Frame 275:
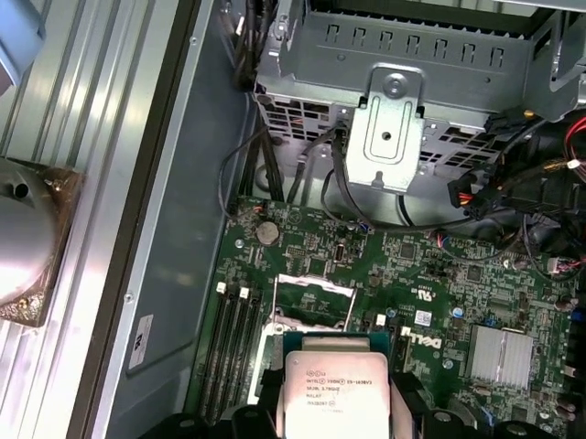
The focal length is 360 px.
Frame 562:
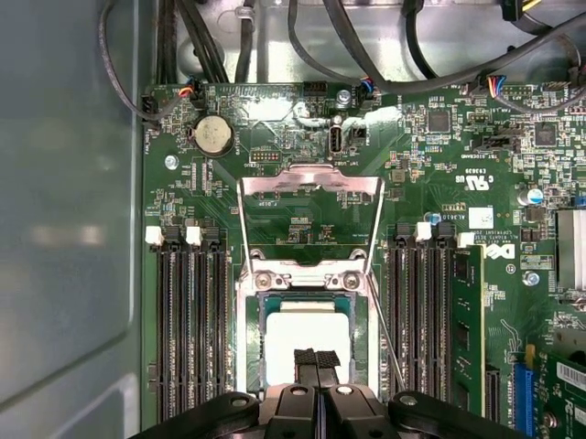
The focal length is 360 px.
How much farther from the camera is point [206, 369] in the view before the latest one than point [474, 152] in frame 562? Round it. 0.12 meters
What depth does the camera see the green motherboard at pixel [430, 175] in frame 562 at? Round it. 0.20 meters
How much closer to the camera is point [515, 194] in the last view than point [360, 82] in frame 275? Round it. 0.05 meters
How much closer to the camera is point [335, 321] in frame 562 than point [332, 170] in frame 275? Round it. 0.15 meters
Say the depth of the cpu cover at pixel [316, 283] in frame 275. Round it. 0.32 meters
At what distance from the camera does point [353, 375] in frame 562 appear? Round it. 0.19 meters
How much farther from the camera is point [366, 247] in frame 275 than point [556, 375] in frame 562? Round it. 0.15 meters
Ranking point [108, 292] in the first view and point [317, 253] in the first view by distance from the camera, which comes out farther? point [317, 253] in the first view
